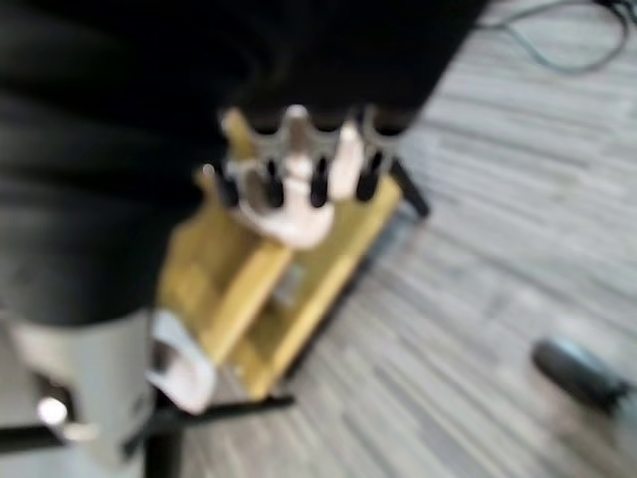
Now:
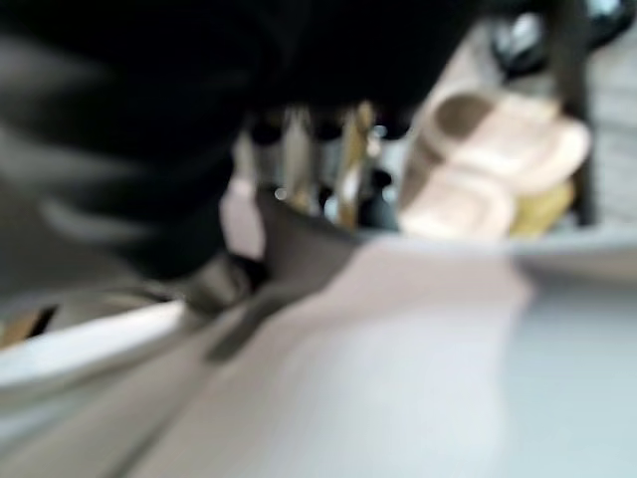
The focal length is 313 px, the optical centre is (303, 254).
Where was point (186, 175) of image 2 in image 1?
on the gripper
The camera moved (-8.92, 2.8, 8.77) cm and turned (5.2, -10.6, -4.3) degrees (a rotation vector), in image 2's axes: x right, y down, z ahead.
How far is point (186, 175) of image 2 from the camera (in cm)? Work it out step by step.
Same point in image 1: it moves with the camera, so can't triangulate
Depth by eye: about 7.8 cm
